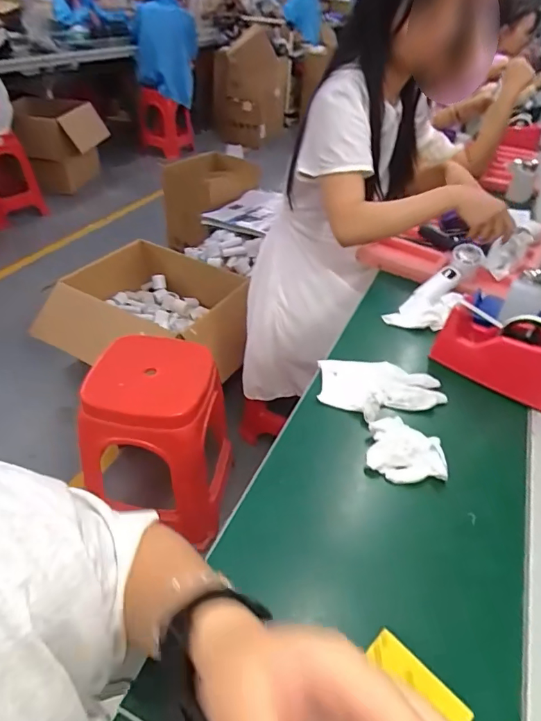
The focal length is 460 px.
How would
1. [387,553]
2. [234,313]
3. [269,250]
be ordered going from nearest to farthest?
[387,553] < [269,250] < [234,313]

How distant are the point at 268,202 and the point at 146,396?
129.3 cm

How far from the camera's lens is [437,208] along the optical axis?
86.7 cm

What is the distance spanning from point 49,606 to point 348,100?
2.996 ft

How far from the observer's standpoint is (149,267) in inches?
68.58

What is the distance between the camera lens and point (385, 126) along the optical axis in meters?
0.967

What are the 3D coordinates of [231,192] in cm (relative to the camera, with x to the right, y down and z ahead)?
(-17.5, -74.9, 205.2)

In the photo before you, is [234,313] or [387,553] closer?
[387,553]

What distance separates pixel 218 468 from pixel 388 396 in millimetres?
655

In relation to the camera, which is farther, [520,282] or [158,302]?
[158,302]

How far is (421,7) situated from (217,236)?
1.149 m

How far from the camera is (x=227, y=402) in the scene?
4.836ft

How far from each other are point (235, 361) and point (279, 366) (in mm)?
262

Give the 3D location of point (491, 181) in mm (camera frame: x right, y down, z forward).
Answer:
(614, -497, 1282)

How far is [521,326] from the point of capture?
64.4 cm

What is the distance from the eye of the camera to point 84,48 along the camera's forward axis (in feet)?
7.494

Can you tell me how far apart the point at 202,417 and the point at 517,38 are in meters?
1.981

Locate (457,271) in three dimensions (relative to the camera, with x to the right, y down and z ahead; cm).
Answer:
(34.4, -16.4, 84.9)

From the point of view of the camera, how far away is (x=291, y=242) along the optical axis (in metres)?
1.132

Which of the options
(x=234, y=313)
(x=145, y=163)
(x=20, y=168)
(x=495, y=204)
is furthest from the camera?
(x=145, y=163)

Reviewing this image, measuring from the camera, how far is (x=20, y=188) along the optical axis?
2394mm

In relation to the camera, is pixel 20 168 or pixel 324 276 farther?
pixel 20 168

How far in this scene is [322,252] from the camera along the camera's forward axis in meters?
1.120
